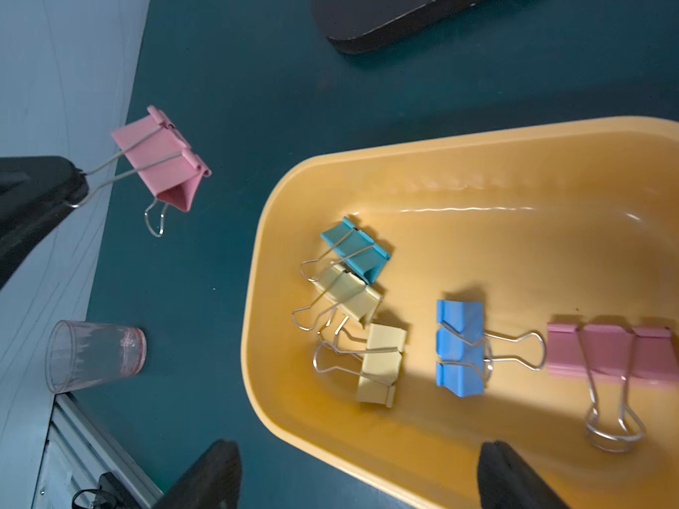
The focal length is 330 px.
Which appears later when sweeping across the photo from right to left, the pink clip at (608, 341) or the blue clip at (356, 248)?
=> the blue clip
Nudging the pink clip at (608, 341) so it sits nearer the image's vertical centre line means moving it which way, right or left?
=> left
